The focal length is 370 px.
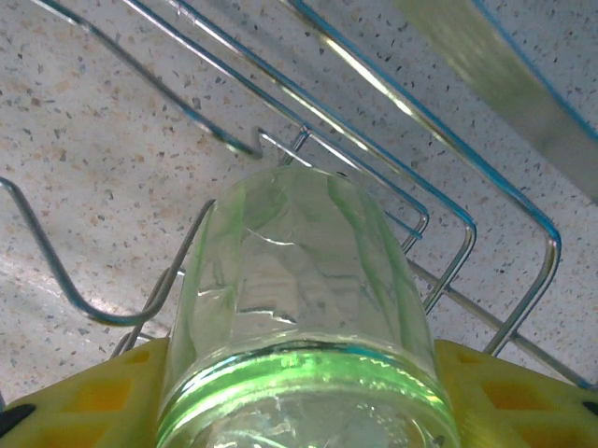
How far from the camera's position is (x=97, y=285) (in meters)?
0.159

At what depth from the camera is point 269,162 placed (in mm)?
159

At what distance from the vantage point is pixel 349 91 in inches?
6.18

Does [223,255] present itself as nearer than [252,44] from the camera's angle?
Yes

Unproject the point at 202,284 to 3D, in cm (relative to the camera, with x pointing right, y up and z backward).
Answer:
(-2.1, -1.2, -7.8)

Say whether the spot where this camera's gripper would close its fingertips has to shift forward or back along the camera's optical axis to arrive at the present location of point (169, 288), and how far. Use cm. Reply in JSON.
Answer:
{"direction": "forward", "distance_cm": 6.8}

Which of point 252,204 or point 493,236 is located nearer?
point 252,204

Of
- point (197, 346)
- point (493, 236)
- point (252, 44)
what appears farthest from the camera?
point (493, 236)

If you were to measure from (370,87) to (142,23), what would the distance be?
9.4cm

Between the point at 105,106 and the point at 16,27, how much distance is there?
0.120 feet

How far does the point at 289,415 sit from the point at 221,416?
11 millimetres

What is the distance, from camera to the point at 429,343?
7.6 centimetres

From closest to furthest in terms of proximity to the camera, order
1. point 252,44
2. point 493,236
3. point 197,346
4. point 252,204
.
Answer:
point 197,346 → point 252,204 → point 252,44 → point 493,236

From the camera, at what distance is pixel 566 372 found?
0.225 metres

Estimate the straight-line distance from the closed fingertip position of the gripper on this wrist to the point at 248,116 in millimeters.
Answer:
103

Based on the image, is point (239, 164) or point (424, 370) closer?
point (424, 370)

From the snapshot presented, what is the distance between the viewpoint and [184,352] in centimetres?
6.6

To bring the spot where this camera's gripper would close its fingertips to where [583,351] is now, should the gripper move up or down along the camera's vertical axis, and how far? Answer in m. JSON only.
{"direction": "down", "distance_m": 0.044}

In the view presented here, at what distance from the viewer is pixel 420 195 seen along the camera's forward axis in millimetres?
177

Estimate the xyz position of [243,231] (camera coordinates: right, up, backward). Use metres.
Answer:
(-0.013, -0.001, -0.086)

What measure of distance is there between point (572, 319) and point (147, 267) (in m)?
0.242

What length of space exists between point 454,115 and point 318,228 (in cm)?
12.0

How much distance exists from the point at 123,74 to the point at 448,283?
0.586 ft

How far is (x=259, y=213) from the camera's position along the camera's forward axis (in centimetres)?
9.0

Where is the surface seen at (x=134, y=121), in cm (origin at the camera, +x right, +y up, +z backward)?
(-6.6, 4.2, -14.4)

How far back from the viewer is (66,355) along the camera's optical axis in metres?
0.165

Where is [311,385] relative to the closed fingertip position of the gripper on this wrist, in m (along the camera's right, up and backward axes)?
(0.000, 0.009, 0.033)
